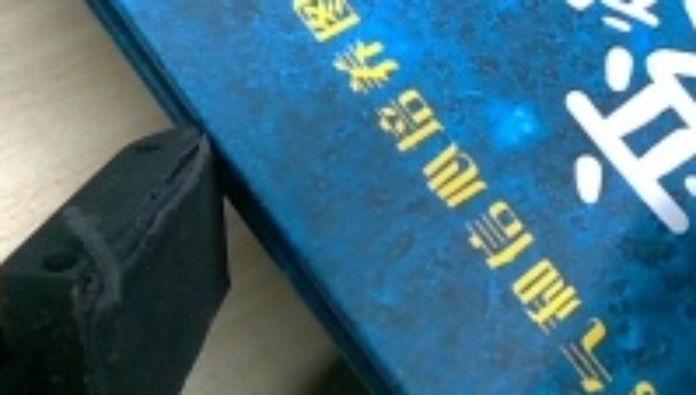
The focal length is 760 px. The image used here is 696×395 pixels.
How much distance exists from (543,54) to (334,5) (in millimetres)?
29

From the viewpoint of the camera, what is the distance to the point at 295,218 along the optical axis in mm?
88

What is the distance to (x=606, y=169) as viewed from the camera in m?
0.096

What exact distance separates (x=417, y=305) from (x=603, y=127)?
0.035 m

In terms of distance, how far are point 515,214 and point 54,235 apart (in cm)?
5.1

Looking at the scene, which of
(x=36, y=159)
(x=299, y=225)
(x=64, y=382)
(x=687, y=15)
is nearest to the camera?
(x=64, y=382)

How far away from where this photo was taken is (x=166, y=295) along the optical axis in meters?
0.079

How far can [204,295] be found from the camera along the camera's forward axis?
0.090 meters

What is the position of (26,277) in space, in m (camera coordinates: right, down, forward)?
(-0.026, 0.006, 0.065)

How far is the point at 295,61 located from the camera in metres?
0.095

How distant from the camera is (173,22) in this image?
0.310 ft

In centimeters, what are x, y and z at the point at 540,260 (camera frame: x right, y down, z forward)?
(2.3, 0.8, 9.0)

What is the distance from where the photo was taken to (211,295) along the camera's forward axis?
9.1cm

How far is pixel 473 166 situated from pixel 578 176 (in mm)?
14

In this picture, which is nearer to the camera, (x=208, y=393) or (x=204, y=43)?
(x=204, y=43)

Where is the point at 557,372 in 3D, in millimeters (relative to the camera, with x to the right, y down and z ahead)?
(24, 20, 86)

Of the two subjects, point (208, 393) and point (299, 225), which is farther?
point (208, 393)

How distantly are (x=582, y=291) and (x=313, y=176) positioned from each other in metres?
0.035

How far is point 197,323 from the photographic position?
8.8cm

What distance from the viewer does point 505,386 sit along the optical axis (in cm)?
8.5

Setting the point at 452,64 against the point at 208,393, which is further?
the point at 208,393

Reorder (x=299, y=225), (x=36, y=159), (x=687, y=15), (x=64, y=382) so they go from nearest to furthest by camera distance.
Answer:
1. (x=64, y=382)
2. (x=299, y=225)
3. (x=687, y=15)
4. (x=36, y=159)

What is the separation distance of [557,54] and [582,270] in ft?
0.100
